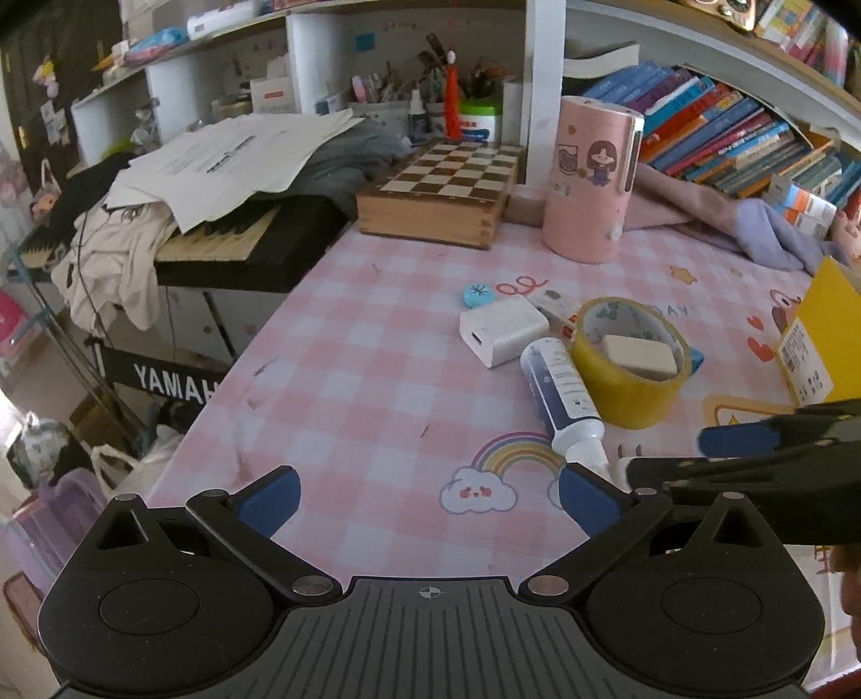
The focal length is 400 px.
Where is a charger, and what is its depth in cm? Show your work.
Pixel: (498, 331)
Edges: (467, 344), (542, 314)
Apparent size = sqrt((542 - 467)^2 + (344 - 314)^2) = 81 px
Actual size ≈ 5.9 cm
Depth = focal length * actual size / apparent size = 400 * 5.9 / 81 = 29.1 cm
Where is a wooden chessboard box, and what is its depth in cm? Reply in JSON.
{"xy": [450, 192], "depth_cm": 39.0}
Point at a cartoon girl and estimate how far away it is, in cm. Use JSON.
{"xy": [602, 158], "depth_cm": 30.4}
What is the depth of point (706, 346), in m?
0.301
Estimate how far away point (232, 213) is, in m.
0.449
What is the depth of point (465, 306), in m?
0.335
